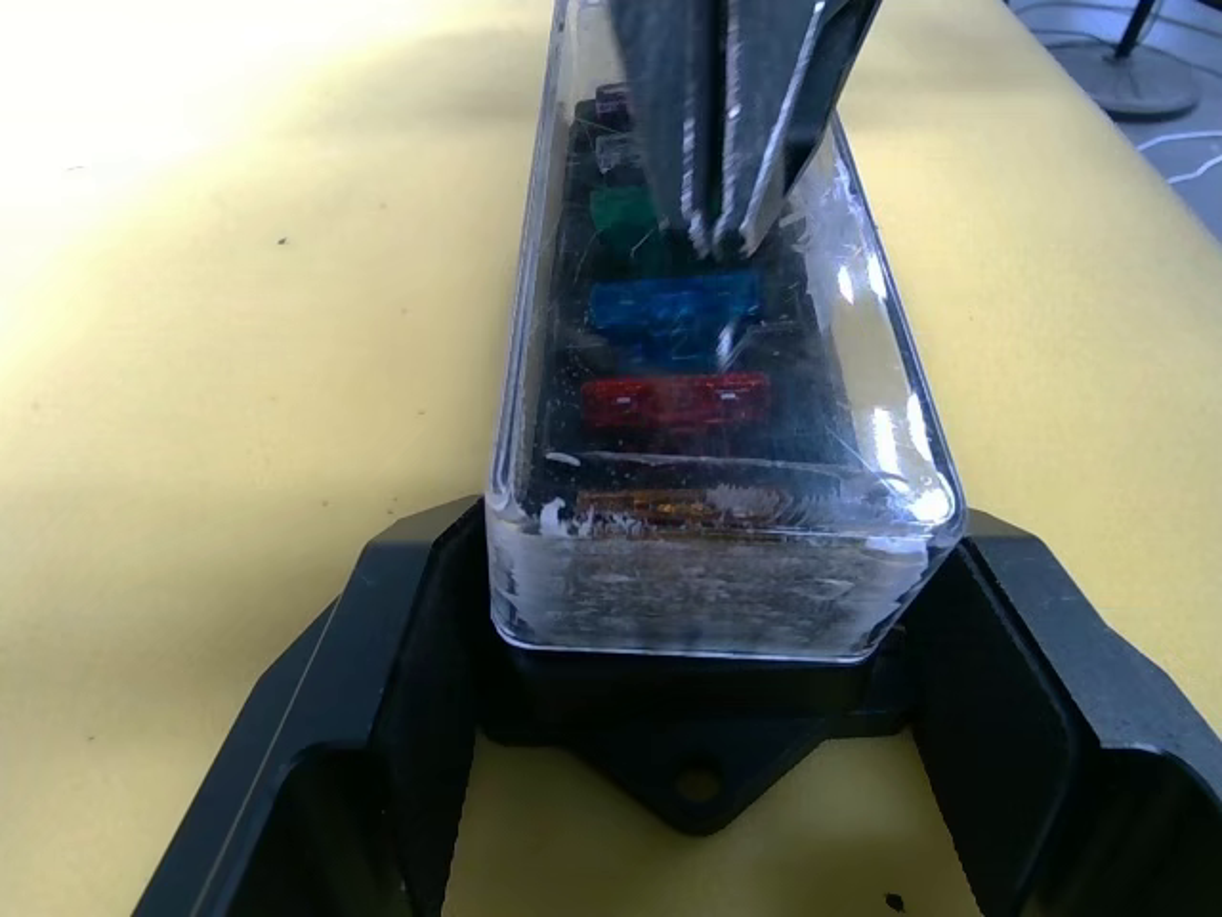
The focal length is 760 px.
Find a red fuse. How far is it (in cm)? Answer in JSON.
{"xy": [732, 400], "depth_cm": 7.0}
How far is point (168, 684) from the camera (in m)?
0.090
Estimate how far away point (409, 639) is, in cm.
6.4
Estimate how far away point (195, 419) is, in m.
0.119
